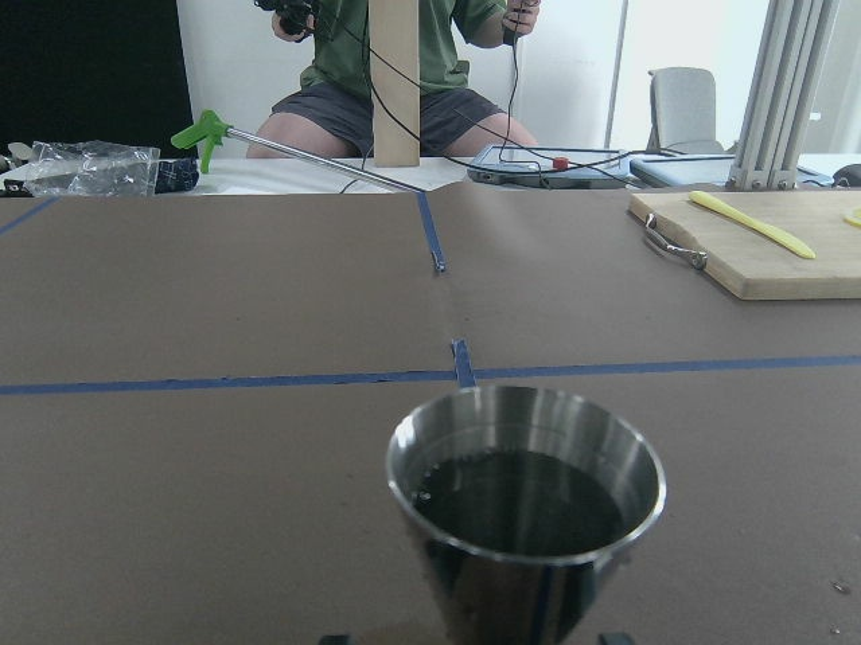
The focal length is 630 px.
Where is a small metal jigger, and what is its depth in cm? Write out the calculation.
Pixel: (518, 586)
Endpoints: (419, 552), (658, 458)
Apparent span = √((658 - 419)² + (552 - 458)²) = 257 px
Physical span ≈ 4.6 cm
Depth = focal length × physical span / apparent span = 630 × 4.6 / 257 = 11.3 cm
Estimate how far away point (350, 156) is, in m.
1.498
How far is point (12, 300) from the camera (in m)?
0.450
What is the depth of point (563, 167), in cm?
113.0
